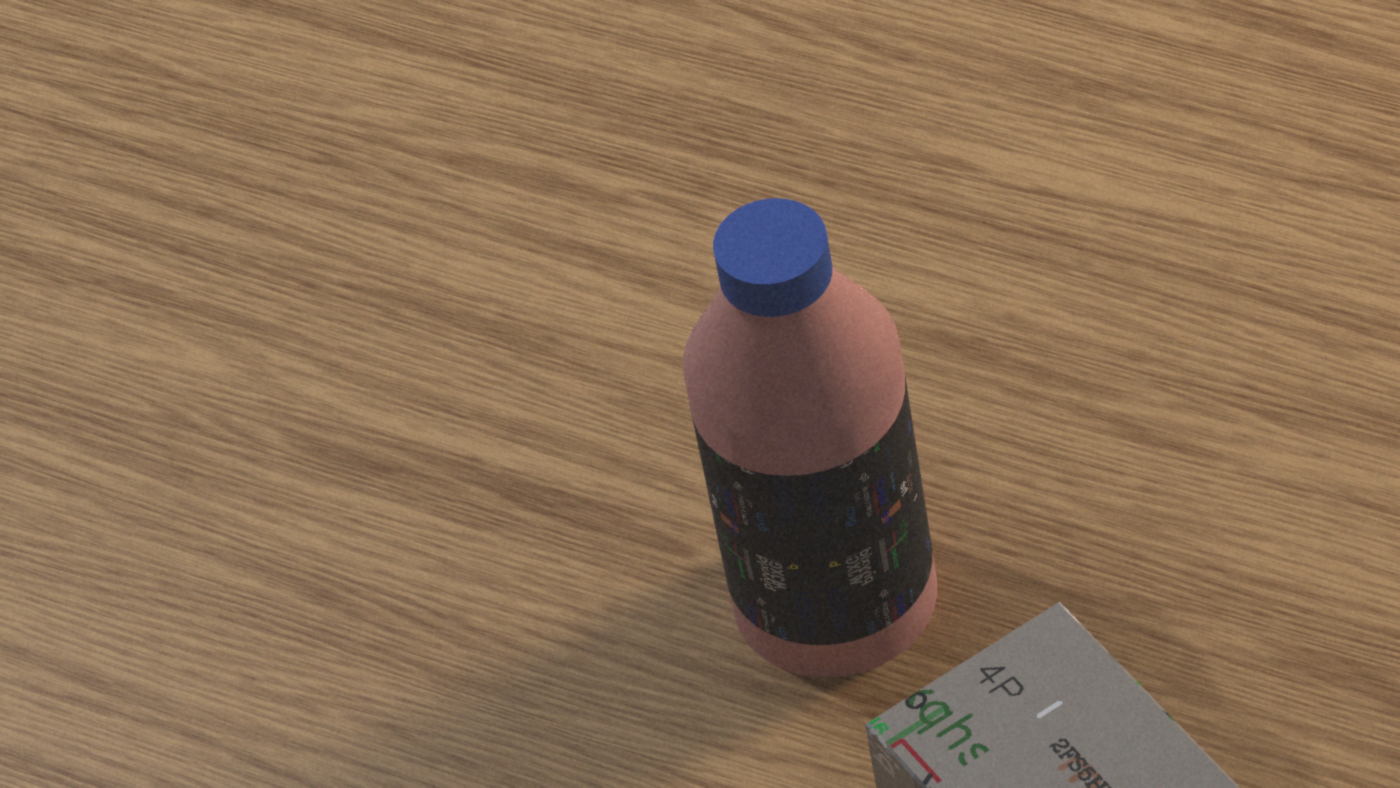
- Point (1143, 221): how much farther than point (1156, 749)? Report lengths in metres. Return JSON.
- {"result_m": 0.22}
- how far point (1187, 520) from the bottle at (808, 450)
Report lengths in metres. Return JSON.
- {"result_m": 0.15}
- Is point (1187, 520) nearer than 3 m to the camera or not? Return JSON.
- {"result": true}
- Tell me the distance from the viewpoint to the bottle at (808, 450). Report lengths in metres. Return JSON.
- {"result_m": 1.27}
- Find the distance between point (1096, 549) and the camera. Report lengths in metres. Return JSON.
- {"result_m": 1.36}
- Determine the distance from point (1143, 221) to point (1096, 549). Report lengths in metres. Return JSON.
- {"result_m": 0.13}
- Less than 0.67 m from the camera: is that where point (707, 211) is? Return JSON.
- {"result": false}
